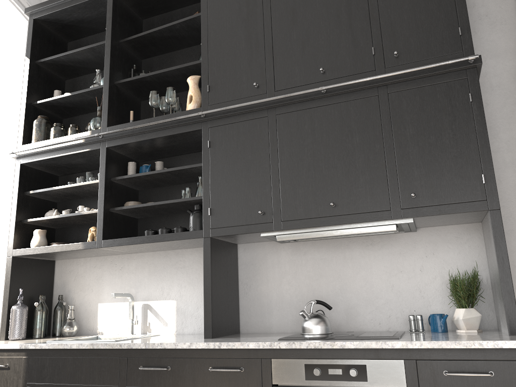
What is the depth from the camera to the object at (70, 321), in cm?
327.9
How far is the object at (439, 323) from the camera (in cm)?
237.2
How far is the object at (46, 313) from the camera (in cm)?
333.0
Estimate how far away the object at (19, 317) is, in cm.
313.6
